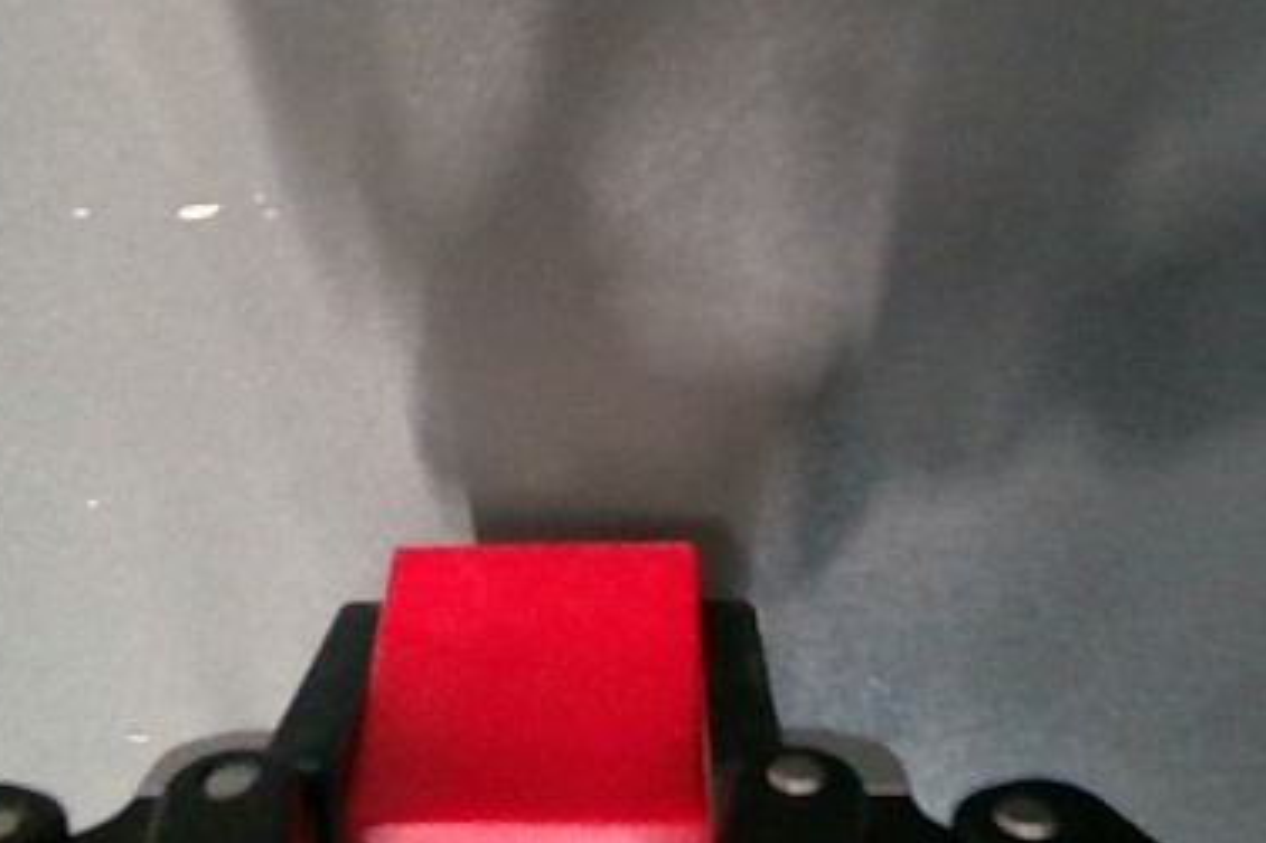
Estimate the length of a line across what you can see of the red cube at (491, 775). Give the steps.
Actual span ≈ 3.4 cm
Endpoints: (347, 775), (710, 775)
Span in the image = 710 − 347 = 363 px
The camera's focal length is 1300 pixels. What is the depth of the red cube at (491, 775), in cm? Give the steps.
Depth = focal length × actual span ÷ span in the image = 1300 × 3.4 ÷ 363 = 12.2 cm
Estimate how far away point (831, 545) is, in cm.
15.3
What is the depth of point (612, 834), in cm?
11.8
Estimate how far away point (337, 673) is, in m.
0.140
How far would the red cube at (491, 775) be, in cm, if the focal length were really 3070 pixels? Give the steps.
Depth = focal length × actual span ÷ span in the image = 3070 × 3.4 ÷ 363 = 28.8 cm
